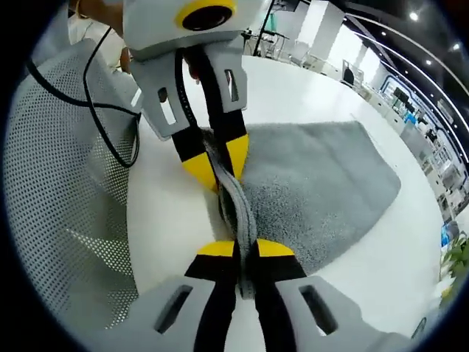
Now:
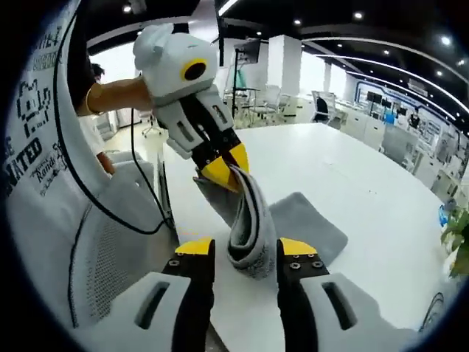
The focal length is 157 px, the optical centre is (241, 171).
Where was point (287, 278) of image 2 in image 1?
on the gripper
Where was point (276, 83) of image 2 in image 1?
[307, 41]
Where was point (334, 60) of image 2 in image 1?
[372, 45]
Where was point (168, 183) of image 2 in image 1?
hidden
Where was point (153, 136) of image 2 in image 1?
hidden
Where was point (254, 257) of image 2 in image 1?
moved
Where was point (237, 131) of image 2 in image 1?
[256, 56]
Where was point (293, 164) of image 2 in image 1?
[318, 99]
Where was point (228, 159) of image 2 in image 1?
moved
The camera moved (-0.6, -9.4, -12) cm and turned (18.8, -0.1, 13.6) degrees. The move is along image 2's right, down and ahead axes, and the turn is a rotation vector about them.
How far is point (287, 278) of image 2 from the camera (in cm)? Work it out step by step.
Match in image 1: it moves with the camera, so can't triangulate
Estimated depth ≈ 6.0 cm
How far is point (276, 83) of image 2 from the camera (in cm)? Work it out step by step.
Match in image 1: (307, 41)
Lens distortion: too large to triangulate
Estimated depth ≈ 391.1 cm
